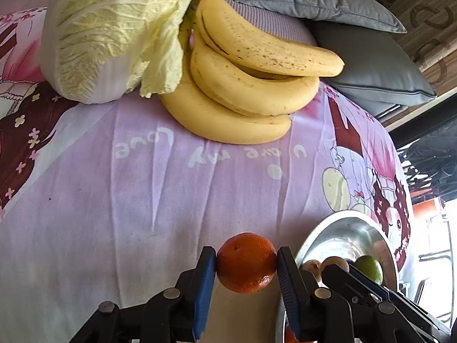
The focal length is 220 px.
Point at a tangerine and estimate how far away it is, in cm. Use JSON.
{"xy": [246, 266], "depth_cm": 10.9}
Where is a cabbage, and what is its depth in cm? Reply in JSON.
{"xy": [104, 38], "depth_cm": 7.8}
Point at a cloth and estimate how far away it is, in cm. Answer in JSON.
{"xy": [90, 205], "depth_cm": 13.4}
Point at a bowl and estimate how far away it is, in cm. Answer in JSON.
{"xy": [348, 234], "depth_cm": 25.0}
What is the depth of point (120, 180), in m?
0.150
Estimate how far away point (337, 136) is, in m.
0.313
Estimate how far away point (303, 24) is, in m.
0.405
